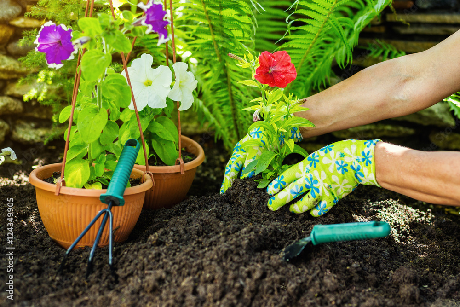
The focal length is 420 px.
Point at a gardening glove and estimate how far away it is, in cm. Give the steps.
Pixel: (324, 177)
Opposite edges: (267, 204), (380, 140)
Size in the image = √((380 − 267)² + (204 − 140)²) = 130 px
Physical size ≈ 21.4 cm
Distance from the camera = focal length × physical size ÷ size in the image = 420 × 21.4 ÷ 130 = 69.1 cm
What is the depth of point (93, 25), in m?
0.568
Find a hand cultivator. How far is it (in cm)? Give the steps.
Pixel: (111, 200)
Opposite edges: (86, 276), (135, 140)
Size in the image = √((135 − 86)² + (276 − 140)²) = 145 px
Physical size ≈ 20.4 cm
Distance from the camera = focal length × physical size ÷ size in the image = 420 × 20.4 ÷ 145 = 59.1 cm
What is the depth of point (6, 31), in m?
0.976
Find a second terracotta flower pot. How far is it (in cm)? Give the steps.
Pixel: (84, 209)
Opposite edges: (37, 204), (138, 214)
Size in the image = √((138 − 37)² + (214 − 204)²) = 101 px
Physical size ≈ 15.4 cm
Distance from the camera = focal length × physical size ÷ size in the image = 420 × 15.4 ÷ 101 = 64.0 cm
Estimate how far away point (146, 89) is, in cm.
70.2
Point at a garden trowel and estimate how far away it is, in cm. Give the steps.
Pixel: (338, 234)
Opposite edges: (284, 248), (388, 224)
Size in the image = √((388 − 284)² + (248 − 224)²) = 107 px
Physical size ≈ 14.3 cm
Distance from the camera = focal length × physical size ÷ size in the image = 420 × 14.3 ÷ 107 = 56.1 cm
